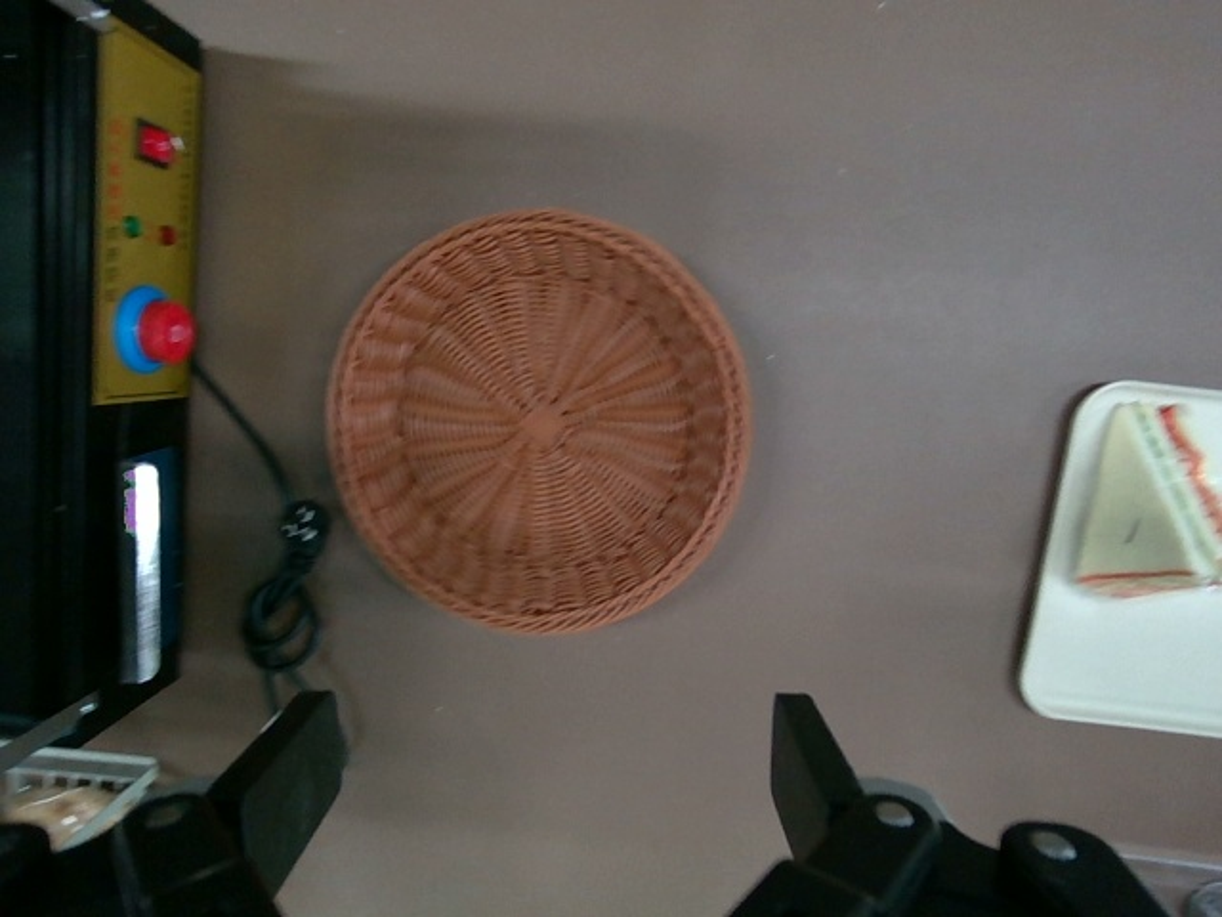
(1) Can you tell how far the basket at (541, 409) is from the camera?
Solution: 55.0 cm
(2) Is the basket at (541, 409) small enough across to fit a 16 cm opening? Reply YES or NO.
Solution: NO
